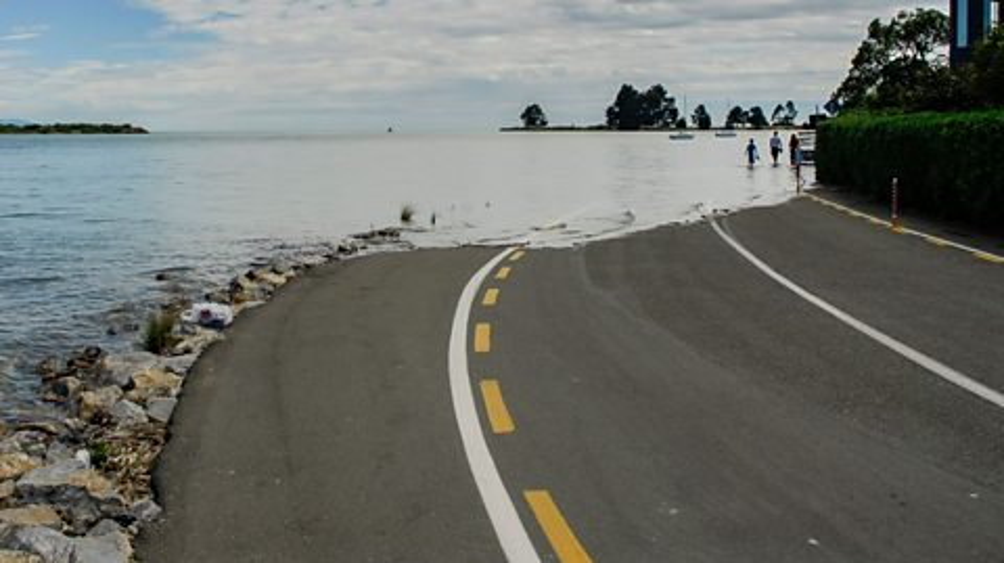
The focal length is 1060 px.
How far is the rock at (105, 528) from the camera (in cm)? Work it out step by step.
Endpoints: (87, 535), (124, 528)
Physical span ≈ 21.1 cm
Span in pixels = √((124 - 87)² + (535 - 528)²) = 38 px
Depth = focal length · physical span / span in pixels = 1060 · 21.1 / 38 = 588.6 cm
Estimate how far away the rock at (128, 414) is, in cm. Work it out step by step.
Endpoints: (108, 413), (146, 413)
Physical span ≈ 30.5 cm
Span in pixels = 146 - 108 = 38 px
Depth = focal length · physical span / span in pixels = 1060 · 30.5 / 38 = 850.8 cm
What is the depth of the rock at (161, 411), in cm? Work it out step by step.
Endpoints: (147, 403), (176, 403)
Physical span ≈ 24.1 cm
Span in pixels = 176 - 147 = 29 px
Depth = focal length · physical span / span in pixels = 1060 · 24.1 / 29 = 880.9 cm
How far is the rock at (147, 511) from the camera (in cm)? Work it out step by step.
Endpoints: (130, 510), (161, 510)
Physical span ≈ 18.3 cm
Span in pixels = 161 - 130 = 31 px
Depth = focal length · physical span / span in pixels = 1060 · 18.3 / 31 = 625.7 cm
